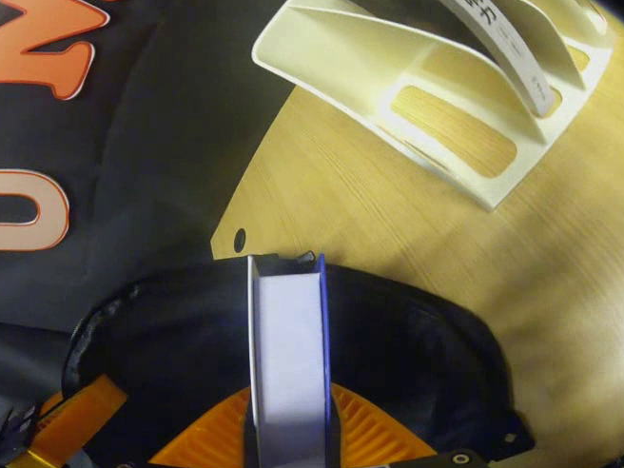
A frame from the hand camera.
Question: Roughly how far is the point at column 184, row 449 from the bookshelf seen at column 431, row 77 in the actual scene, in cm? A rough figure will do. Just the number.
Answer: 42

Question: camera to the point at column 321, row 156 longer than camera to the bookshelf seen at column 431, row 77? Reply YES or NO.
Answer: YES

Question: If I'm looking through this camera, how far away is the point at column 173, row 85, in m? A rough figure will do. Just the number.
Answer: 0.42

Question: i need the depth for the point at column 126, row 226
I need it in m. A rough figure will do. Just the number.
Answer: 0.61

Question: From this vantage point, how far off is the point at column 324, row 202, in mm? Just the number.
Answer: 444

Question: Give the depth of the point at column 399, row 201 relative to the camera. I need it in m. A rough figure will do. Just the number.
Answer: 0.34

